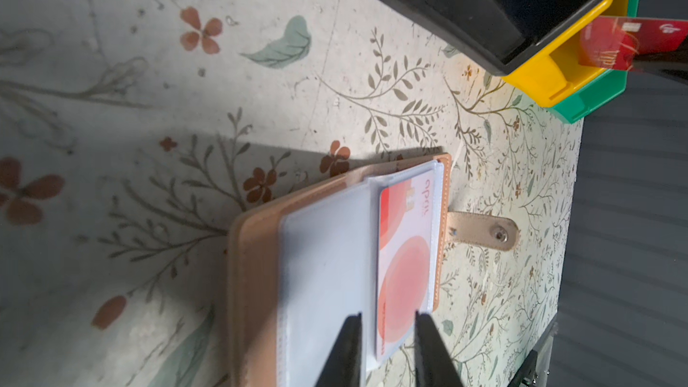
> How much left-right adjustment before the fingers are lined up with the yellow bin at [551, 75], in centimeters? Round it. Tell me briefly.
12 cm right.
> How far away from the fingertips is the red VIP card at [614, 39], in centimeters? Round it. Tell me briefly.
Close to 22 cm.
> The yellow bin at [551, 75] — how far ahead of the fingertips along the approach axis, in centimeters? Round it. Tell me briefly.
The yellow bin at [551, 75]: 18 cm.
